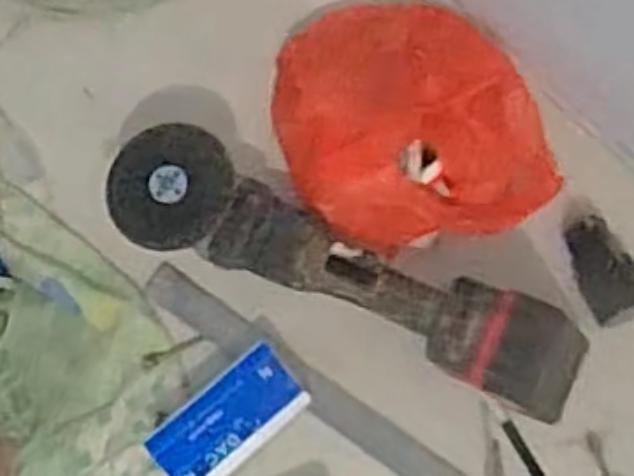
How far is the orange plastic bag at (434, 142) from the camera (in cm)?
86.7
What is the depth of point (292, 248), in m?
0.762
